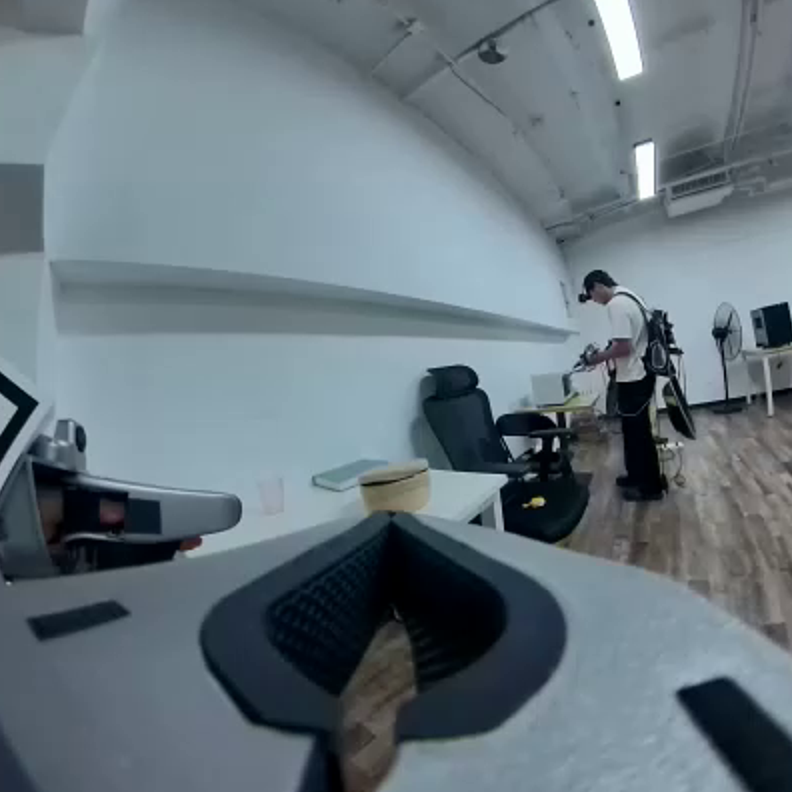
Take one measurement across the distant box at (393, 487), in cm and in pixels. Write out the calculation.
True span ≈ 17.9 cm
Opposite edges: (361, 487), (429, 487)
Span in pixels = 429 - 361 = 68 px
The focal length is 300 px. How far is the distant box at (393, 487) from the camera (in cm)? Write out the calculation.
Distance = focal length × true span / span in pixels = 300 × 17.9 / 68 = 79.0 cm
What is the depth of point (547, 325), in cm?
310.9
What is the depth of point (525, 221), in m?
3.361
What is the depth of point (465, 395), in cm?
167.4
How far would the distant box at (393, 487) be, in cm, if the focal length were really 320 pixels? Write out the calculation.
Distance = focal length × true span / span in pixels = 320 × 17.9 / 68 = 84.2 cm
